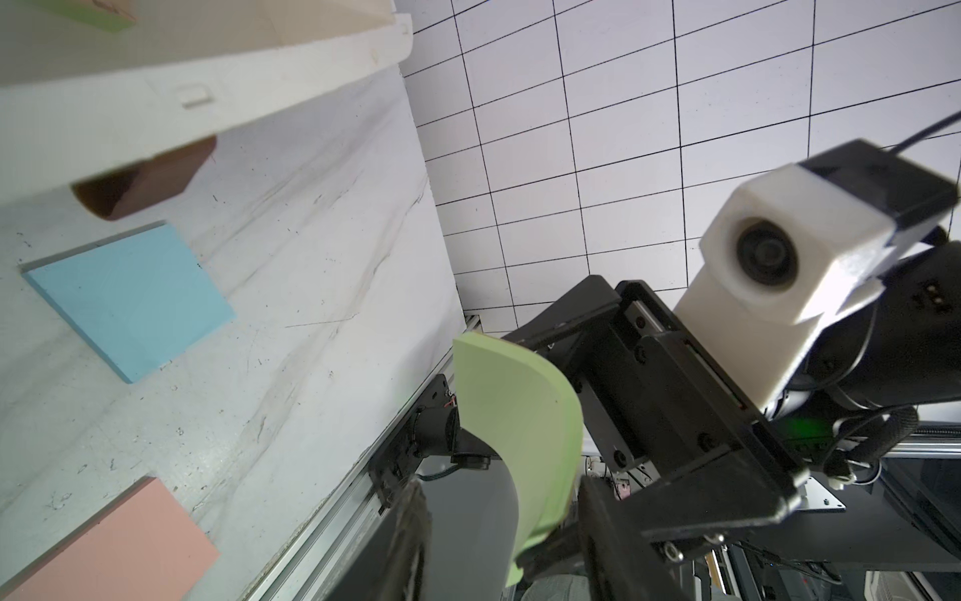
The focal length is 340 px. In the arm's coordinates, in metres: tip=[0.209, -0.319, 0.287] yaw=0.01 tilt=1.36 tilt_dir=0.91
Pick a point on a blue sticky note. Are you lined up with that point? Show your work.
Blue sticky note: pixel (135, 295)
Spot straight below the gripper: (17, 479)
Offset right in the image: about 0.011 m
Offset up in the image: about 0.103 m
Image right, in the arm's axes = (cos(yaw), sin(yaw)) = (cos(0.01), sin(0.01)) = (1.000, 0.010)
Image up, in the arm's axes = (-sin(yaw), cos(yaw)) = (-0.010, 1.000)
Move = offset right * image right + offset up * image up = 0.011 * (1.000, 0.010) + 0.103 * (-0.010, 1.000) = (0.010, 0.103) m
Target = tip + move = (0.209, -0.319) + (0.010, 0.103) = (0.219, -0.216) m
Length of the move = sqrt(0.010^2 + 0.103^2) = 0.103 m
Lined up (within 0.02 m)? 0.103 >= 0.02, so no
